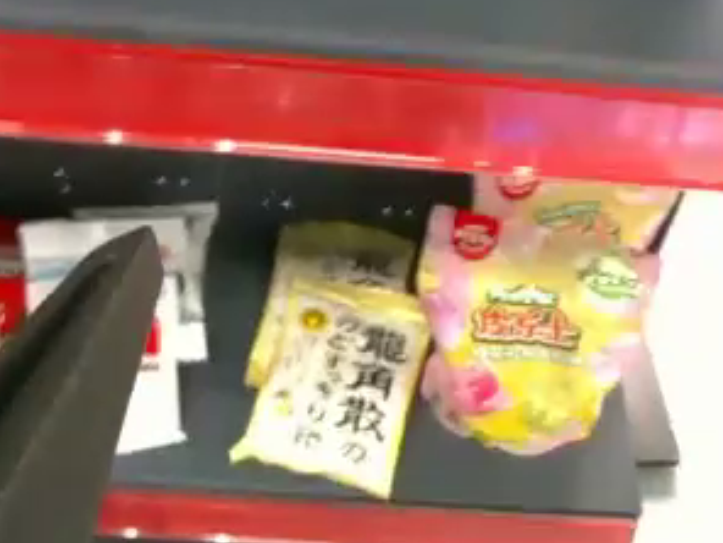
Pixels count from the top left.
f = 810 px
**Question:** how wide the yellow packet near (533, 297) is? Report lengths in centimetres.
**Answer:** 15.3

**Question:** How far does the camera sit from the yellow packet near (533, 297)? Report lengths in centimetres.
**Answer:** 59.2

